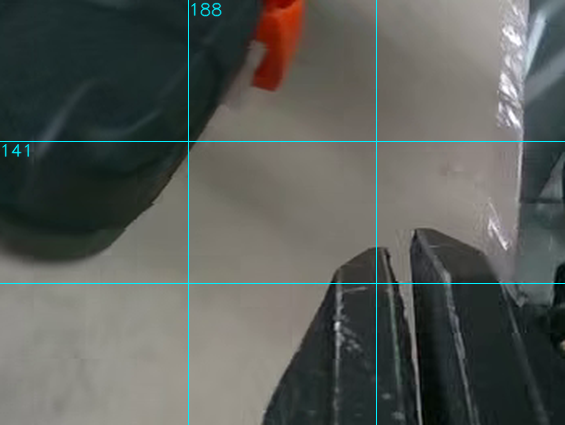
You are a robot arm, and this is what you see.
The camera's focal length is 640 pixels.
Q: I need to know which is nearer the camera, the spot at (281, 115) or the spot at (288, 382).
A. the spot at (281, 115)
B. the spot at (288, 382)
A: B.
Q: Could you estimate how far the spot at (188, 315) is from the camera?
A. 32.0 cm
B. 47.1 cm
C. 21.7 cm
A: C.
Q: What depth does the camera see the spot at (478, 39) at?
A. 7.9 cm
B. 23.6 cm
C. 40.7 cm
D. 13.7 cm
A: C.
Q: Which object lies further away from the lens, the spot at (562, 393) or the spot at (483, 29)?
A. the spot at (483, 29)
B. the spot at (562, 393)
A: A.
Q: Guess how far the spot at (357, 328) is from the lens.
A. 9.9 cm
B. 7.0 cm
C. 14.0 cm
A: B.
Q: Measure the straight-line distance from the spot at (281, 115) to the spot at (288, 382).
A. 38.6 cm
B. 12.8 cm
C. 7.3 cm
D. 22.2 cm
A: D.
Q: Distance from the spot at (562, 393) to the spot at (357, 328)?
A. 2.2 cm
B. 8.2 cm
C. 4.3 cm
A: A.
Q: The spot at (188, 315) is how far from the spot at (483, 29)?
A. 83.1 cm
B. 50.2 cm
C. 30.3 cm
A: C.
